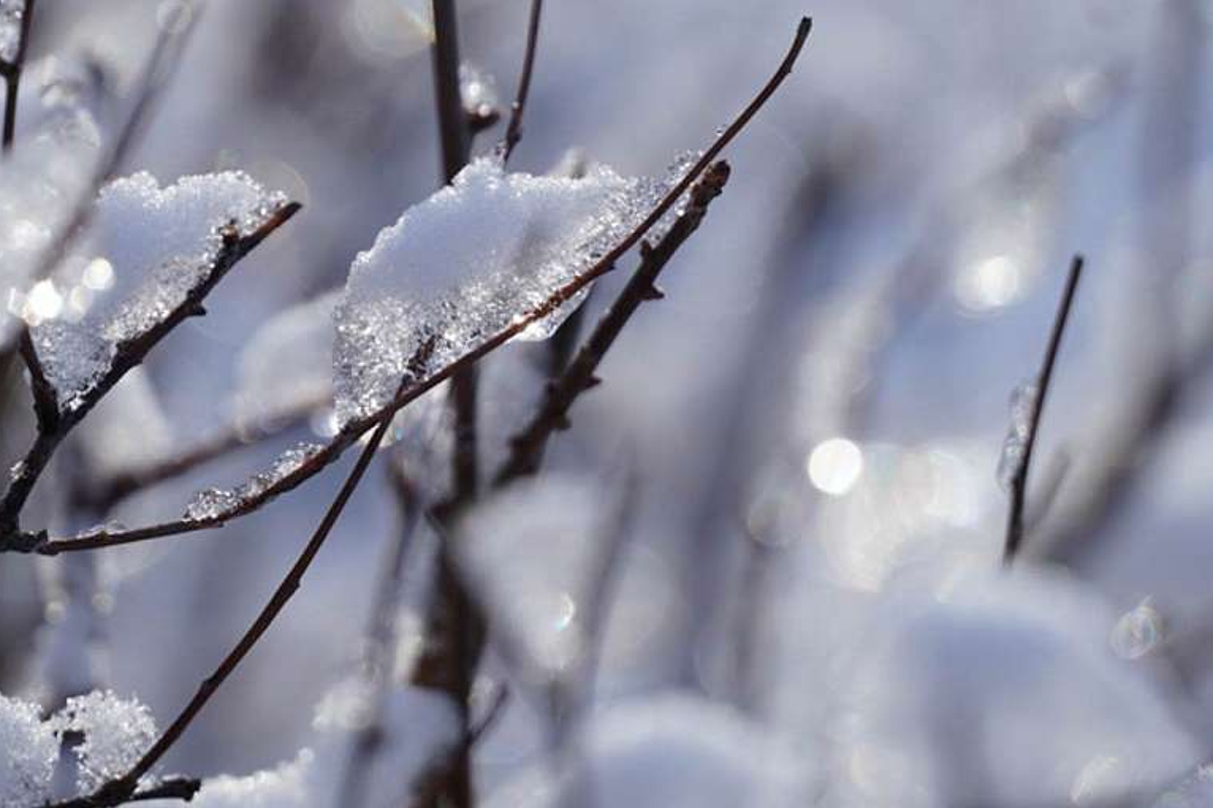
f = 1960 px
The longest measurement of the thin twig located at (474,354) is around one hundred twenty millimetres.
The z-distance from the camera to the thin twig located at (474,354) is two hundred fifty-one millimetres.
